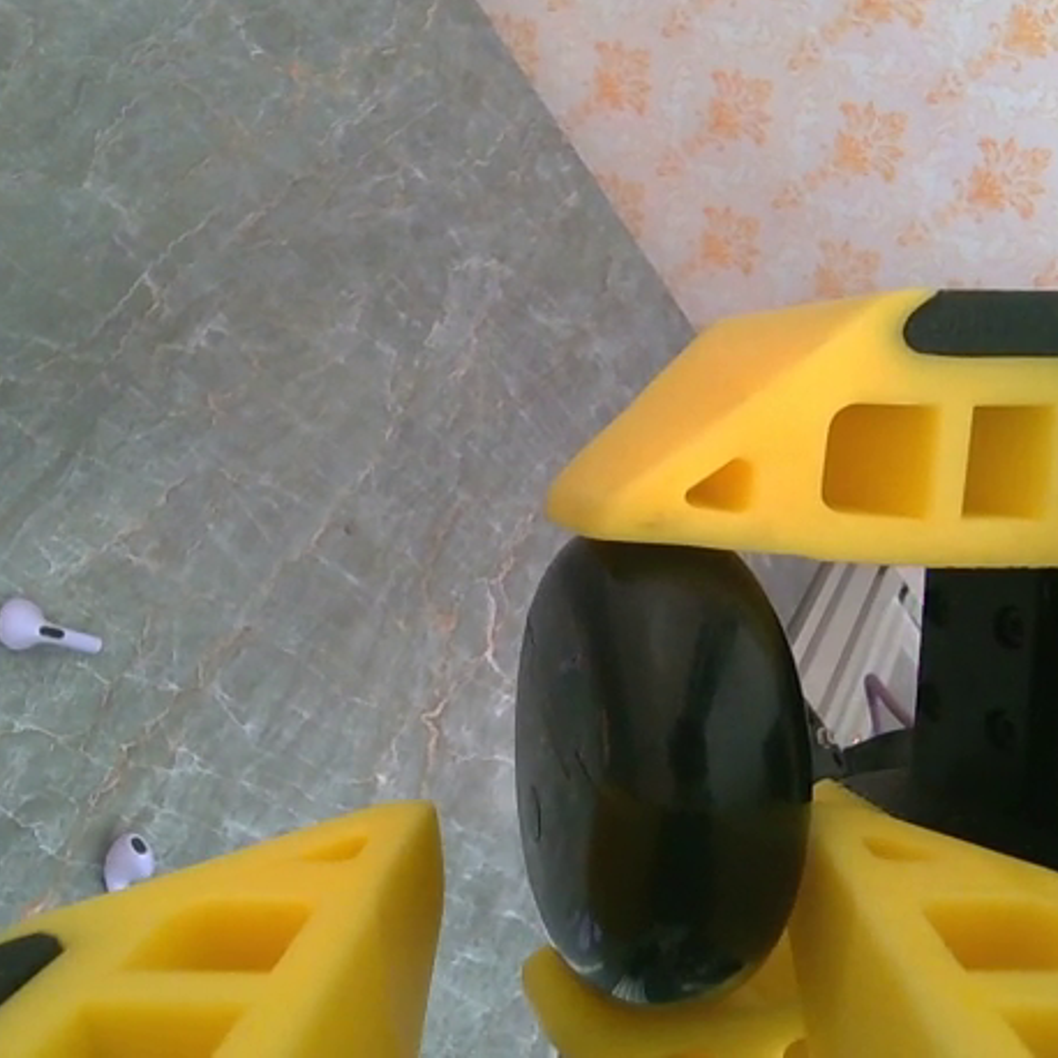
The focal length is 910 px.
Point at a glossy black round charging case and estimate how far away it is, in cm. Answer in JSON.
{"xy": [661, 781], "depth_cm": 7.4}
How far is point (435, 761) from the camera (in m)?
0.389
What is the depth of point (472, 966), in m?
0.367
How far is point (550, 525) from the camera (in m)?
0.492
